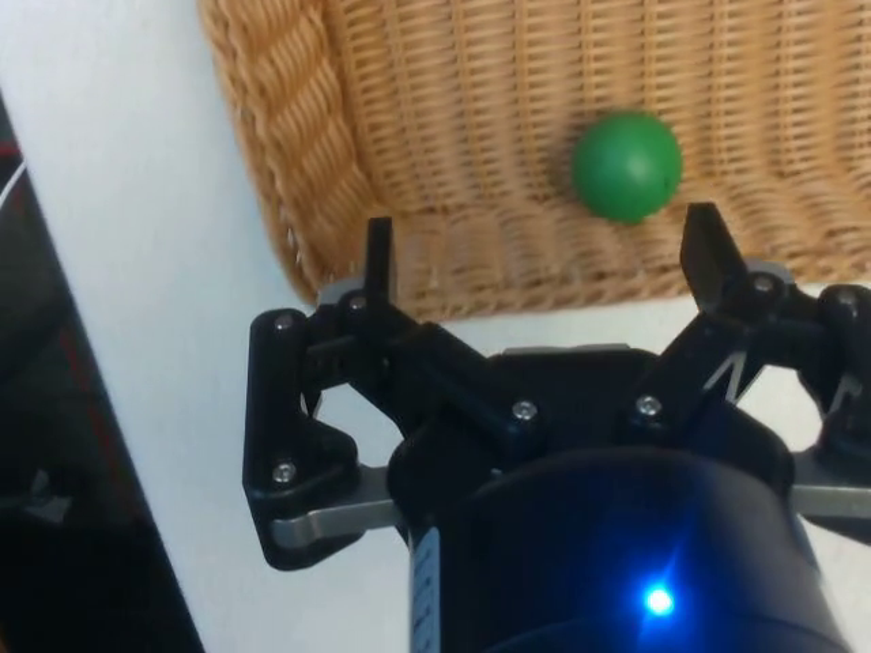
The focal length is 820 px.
Do you know how wide the small green ball near (x=625, y=166) is in inches?
approximately 1.8 inches

How far is the brown wicker basket near (x=285, y=123) from where the picture was taken in inches?
approximately 12.7 inches

Camera-to-small green ball near (x=625, y=166) range in inches?
approximately 13.1 inches

